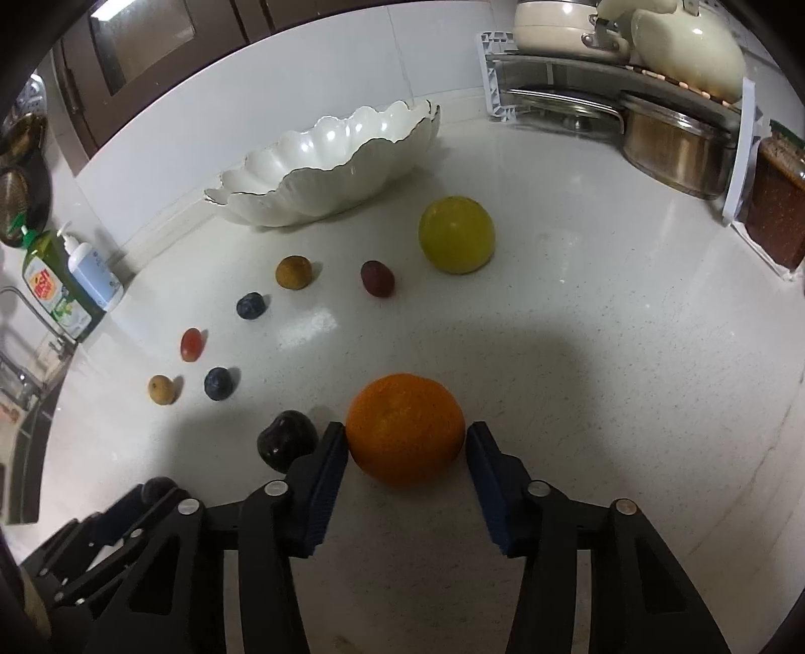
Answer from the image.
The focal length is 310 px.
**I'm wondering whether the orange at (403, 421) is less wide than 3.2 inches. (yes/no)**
Yes

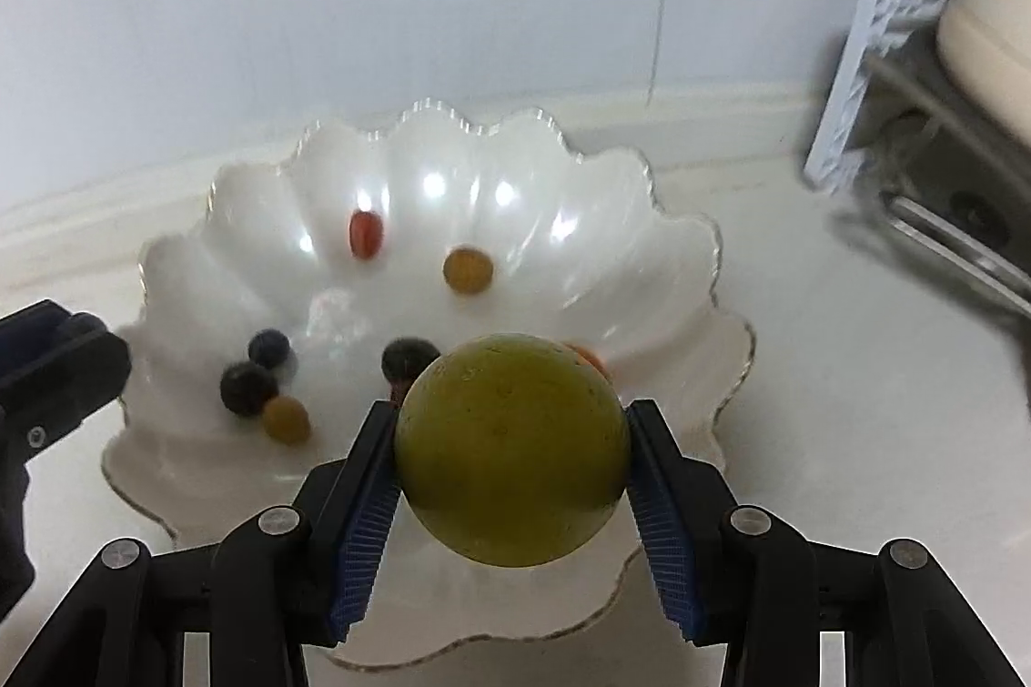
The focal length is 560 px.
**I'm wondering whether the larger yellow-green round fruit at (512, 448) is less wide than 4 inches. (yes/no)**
Yes

